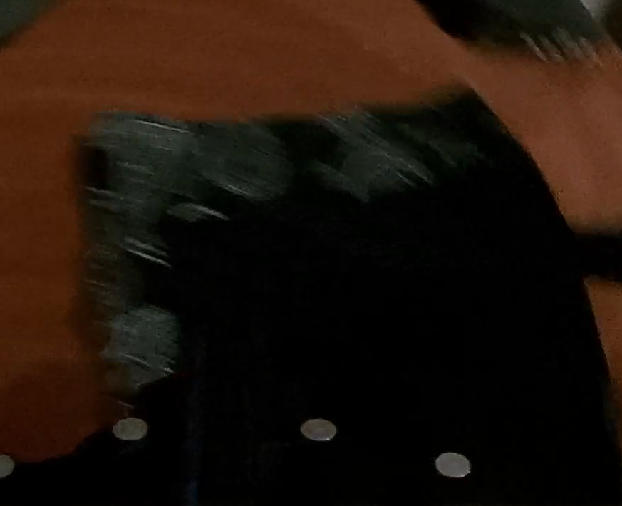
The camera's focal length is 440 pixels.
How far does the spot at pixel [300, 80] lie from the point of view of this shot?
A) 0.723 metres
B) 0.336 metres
B) 0.336 metres

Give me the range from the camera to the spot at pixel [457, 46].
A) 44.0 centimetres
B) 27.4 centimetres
A) 44.0 centimetres

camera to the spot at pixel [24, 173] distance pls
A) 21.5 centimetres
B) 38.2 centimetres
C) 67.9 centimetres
A) 21.5 centimetres

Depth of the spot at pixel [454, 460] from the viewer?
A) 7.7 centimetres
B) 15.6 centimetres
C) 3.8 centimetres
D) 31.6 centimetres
A) 7.7 centimetres

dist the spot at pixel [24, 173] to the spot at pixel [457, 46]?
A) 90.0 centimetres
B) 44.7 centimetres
B) 44.7 centimetres

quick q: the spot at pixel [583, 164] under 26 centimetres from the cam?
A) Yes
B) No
B) No

